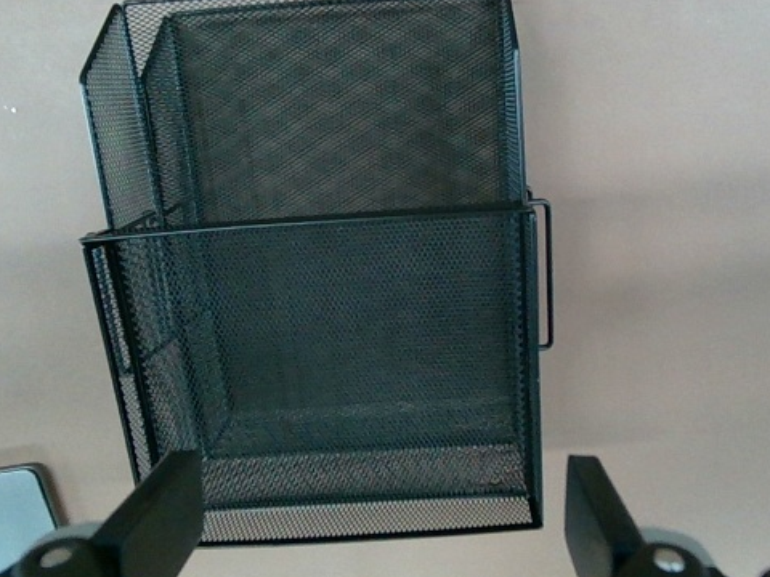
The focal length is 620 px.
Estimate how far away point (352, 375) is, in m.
0.513
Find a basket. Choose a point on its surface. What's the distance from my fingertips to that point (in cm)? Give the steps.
Where the fingertips would meet: at (389, 470), depth ≈ 16.4 cm
Basket: at (315, 258), depth ≈ 49.1 cm
Ahead = object depth - fingertip depth = 49.1 - 16.4 = 32.7 cm
Right of the fingertips ≈ -8.0 cm
Down from the fingertips ≈ -4.8 cm
Distance = √(ahead² + right² + down²) = √(32.7² + (-8.0)² + (-4.8)²) = 34.0 cm
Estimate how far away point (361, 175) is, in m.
0.477
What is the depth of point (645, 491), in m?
0.540
